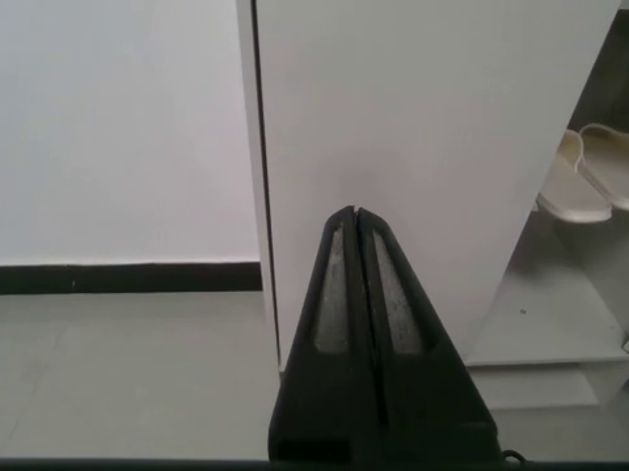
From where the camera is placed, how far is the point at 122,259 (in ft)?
2.532

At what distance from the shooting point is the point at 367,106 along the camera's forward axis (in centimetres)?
30.9

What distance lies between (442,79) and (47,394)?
71.5 cm

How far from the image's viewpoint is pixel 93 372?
0.694 meters

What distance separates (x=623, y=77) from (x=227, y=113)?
1.825 feet

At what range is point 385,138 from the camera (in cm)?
32.6

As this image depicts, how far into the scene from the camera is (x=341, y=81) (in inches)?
11.63

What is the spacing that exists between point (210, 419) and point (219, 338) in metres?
0.143

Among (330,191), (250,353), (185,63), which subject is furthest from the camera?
(250,353)

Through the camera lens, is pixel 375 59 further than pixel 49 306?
No

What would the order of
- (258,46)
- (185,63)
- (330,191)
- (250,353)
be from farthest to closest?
1. (250,353)
2. (185,63)
3. (330,191)
4. (258,46)

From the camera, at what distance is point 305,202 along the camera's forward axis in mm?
358

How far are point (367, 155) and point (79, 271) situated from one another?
65.1 cm

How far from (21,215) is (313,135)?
61.8 centimetres

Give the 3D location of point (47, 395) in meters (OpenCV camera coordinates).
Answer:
(-0.412, 0.248, 0.664)

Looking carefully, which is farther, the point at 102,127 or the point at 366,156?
the point at 102,127

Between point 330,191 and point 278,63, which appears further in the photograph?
point 330,191

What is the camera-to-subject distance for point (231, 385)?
26.69 inches

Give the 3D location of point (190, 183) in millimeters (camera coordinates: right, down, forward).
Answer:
(-193, -81, 678)

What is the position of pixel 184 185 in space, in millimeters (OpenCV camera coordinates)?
(-204, -79, 679)

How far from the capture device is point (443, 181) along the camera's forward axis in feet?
1.174

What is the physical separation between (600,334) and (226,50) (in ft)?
2.084

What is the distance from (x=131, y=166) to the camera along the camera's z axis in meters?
0.656
